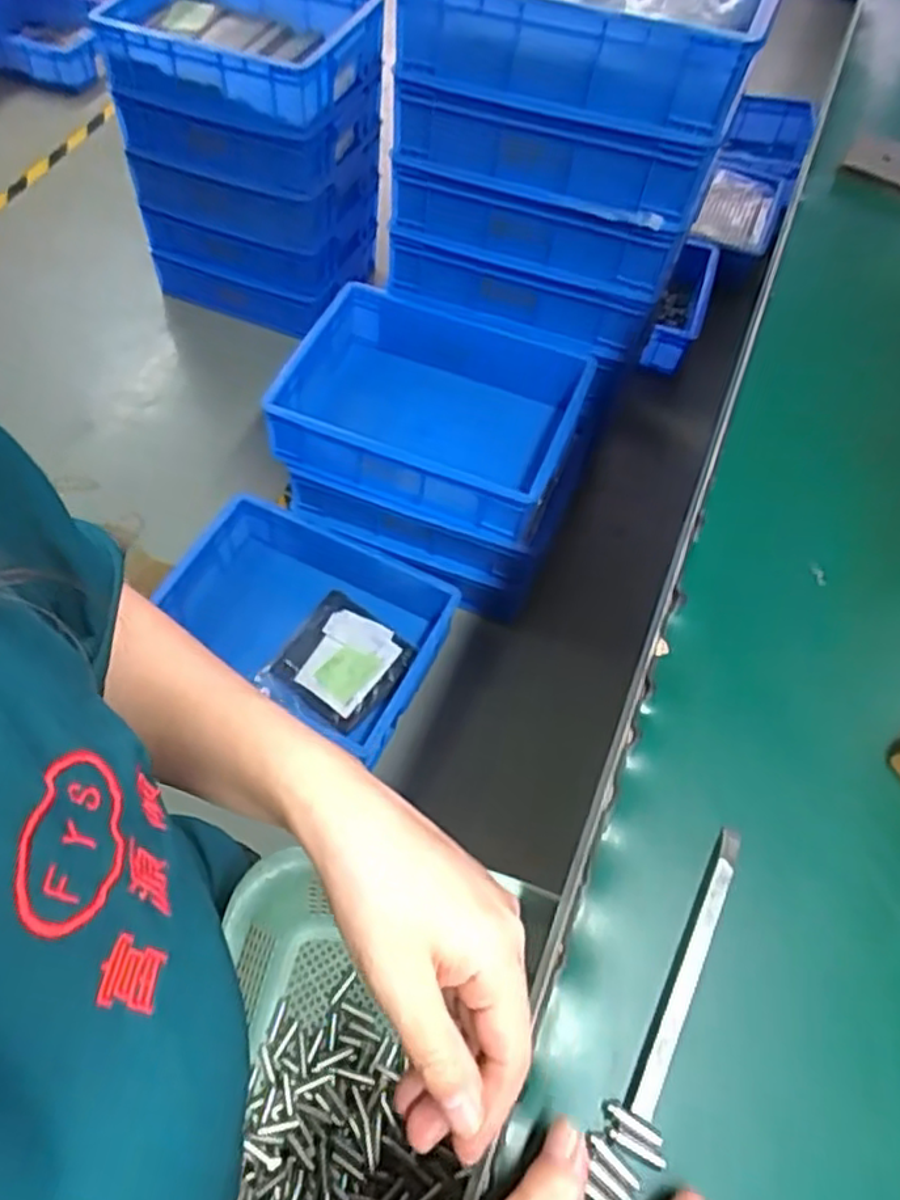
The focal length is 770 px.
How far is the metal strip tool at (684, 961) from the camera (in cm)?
31.7
